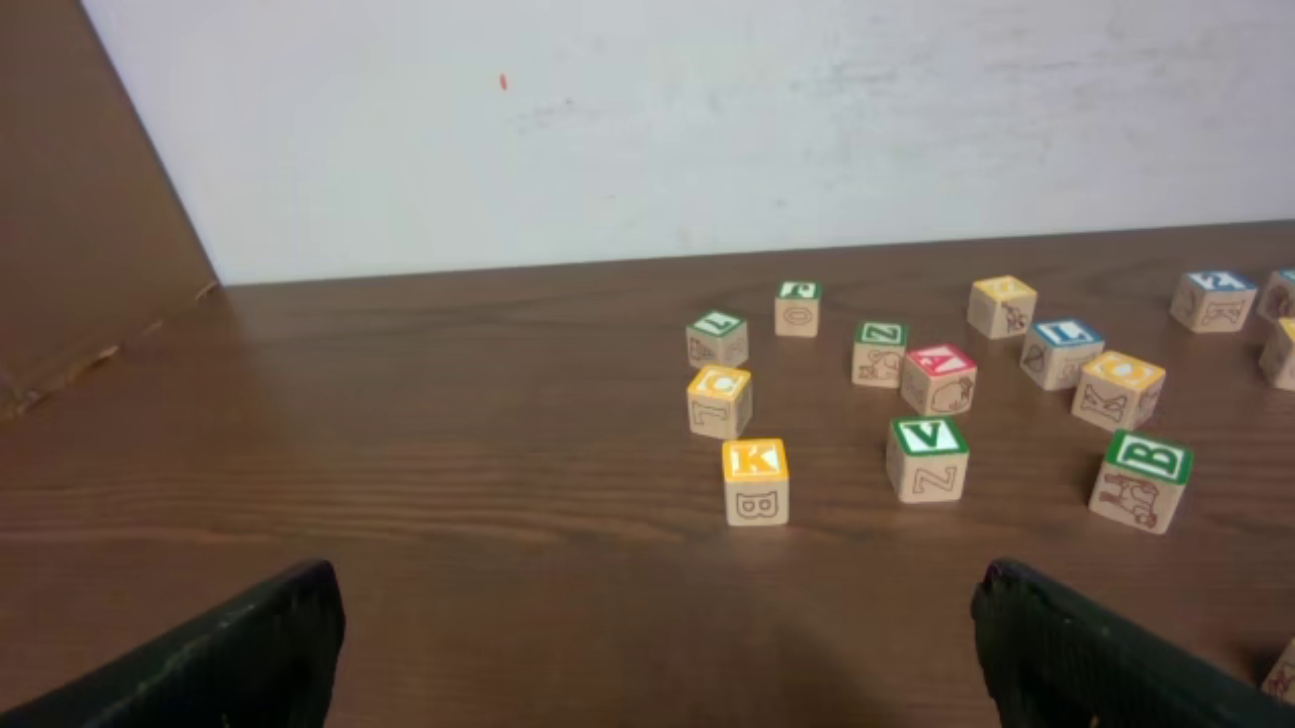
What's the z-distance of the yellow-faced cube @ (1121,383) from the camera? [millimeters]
337 mm
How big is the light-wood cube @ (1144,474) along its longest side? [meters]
0.041 m
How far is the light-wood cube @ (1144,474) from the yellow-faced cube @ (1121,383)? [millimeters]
73 mm
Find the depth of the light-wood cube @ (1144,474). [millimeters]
282 mm
